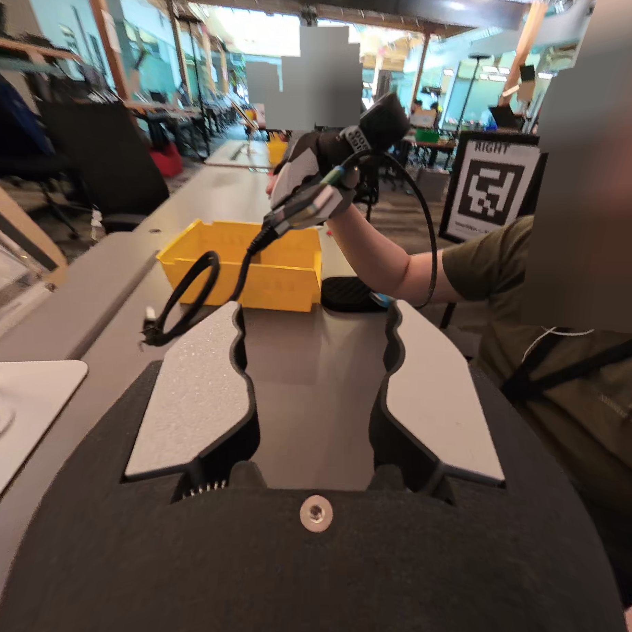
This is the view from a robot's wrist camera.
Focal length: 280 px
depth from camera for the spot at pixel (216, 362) around 8.9cm
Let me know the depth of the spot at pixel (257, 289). around 52.3cm
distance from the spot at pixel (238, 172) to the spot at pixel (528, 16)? around 644.8cm
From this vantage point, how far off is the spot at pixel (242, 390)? around 7.8cm
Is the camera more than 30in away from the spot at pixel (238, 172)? yep
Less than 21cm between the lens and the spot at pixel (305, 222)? nope
